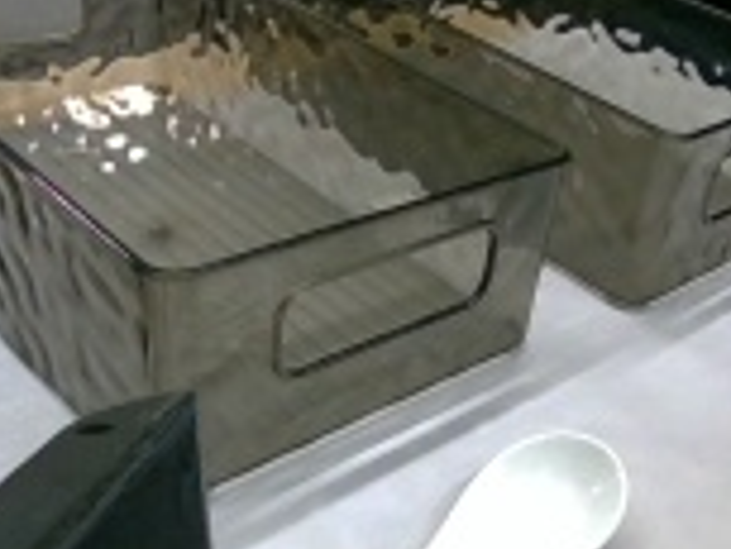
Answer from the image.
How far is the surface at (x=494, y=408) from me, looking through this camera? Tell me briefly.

Its depth is about 13.6 inches.

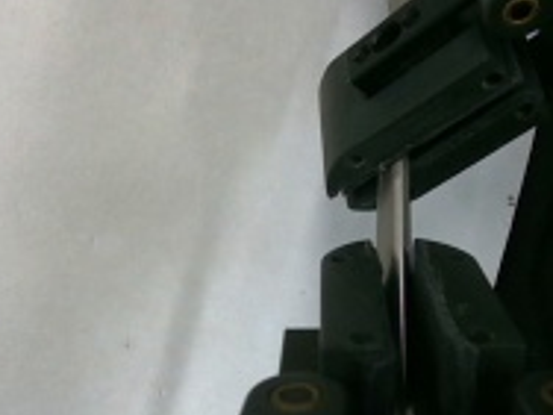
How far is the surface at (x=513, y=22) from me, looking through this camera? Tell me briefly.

Its depth is about 3.2 inches.

